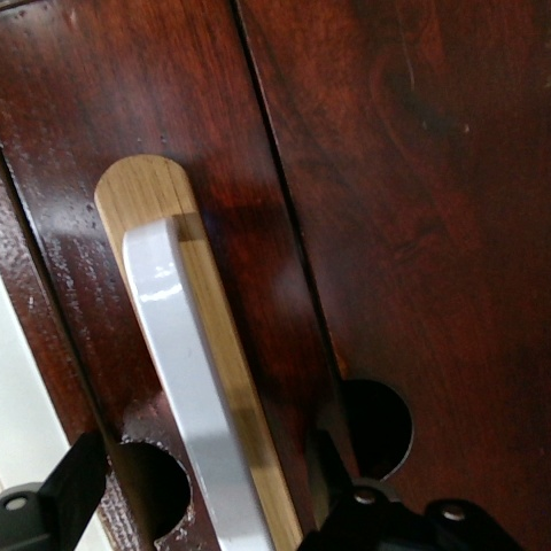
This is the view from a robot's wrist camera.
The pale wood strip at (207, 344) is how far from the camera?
Relative to the camera, the pale wood strip at (207, 344) sits at a depth of 4.6 inches.
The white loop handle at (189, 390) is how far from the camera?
Relative to the camera, the white loop handle at (189, 390) sits at a depth of 4.6 inches.
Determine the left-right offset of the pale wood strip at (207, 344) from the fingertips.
The arm's lateral step to align the jaws with the pale wood strip at (207, 344) is 0.2 inches right.
